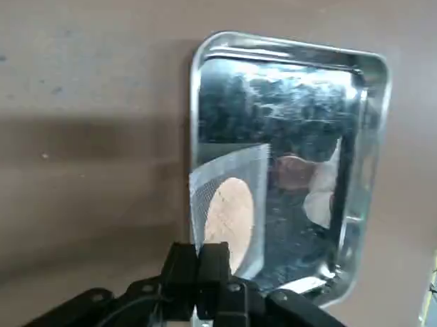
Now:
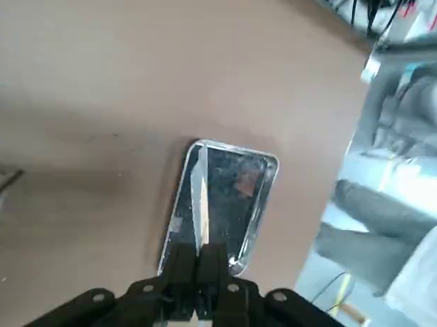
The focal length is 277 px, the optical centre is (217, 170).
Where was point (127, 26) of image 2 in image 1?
out of view
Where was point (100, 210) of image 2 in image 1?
[26, 244]
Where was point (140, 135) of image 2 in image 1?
[64, 48]
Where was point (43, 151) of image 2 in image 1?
out of view
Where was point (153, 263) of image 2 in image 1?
hidden
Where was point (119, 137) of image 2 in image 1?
[8, 59]
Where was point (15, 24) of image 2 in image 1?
out of view
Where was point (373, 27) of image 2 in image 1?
out of view
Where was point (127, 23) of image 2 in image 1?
out of view
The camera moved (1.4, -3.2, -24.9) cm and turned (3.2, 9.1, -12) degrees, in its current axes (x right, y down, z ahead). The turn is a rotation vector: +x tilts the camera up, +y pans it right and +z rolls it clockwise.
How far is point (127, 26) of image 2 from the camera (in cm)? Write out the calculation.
Same point in image 1: out of view, so can't triangulate
Depth by eye ≈ 35.0 cm
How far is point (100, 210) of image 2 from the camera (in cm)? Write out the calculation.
Same point in image 1: (26, 244)
Lens distortion: small
With the camera's turn undone = (26, 244) rotated by (-3.2, -9.1, 12) degrees = (-66, 219)
Shift in x = -66 − 100 = -166 px
Pixels from centre = -66 − 217 = -283 px
Depth = (focal length × move right − pixels from centre × move ahead) / shift = (277 × 1.4 − (-283) × (-24.9)) / (-166) = (387.8 − 7046.7) / (-166) = -6658.9 / (-166) = 40.1 cm
